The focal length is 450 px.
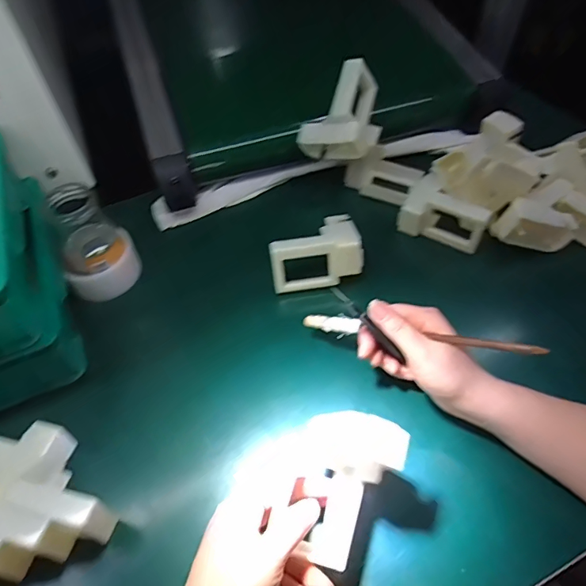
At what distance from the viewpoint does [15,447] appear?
0.38 meters

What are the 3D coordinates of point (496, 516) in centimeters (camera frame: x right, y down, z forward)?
(17.0, 18.6, 37.2)

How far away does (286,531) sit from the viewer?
30.3 cm

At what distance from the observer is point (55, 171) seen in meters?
0.56

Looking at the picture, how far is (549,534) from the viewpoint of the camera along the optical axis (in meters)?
0.36

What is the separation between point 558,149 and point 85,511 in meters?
0.61

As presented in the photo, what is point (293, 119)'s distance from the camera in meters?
0.91

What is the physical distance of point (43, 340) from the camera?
407mm

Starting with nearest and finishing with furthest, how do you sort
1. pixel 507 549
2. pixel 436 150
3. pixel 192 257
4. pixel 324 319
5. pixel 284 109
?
pixel 507 549, pixel 324 319, pixel 192 257, pixel 436 150, pixel 284 109

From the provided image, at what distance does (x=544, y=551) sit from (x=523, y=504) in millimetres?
35

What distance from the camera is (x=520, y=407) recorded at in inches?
14.36

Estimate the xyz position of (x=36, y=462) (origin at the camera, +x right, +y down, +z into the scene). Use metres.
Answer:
(-0.212, 0.140, 0.370)

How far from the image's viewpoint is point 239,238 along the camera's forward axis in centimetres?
56.6

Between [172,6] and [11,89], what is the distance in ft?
2.02

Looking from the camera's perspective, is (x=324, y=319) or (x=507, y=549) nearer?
(x=507, y=549)

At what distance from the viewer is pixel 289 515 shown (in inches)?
12.35

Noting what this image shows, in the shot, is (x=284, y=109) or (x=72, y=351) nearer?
(x=72, y=351)

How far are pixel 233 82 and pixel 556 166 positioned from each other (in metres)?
0.69

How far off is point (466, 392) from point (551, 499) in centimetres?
11.7

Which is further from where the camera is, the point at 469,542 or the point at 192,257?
the point at 192,257

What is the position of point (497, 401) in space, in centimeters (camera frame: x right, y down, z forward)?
(16.8, 8.9, 36.7)

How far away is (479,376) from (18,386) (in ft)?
1.39

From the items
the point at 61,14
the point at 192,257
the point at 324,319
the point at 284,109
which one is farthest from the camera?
the point at 61,14
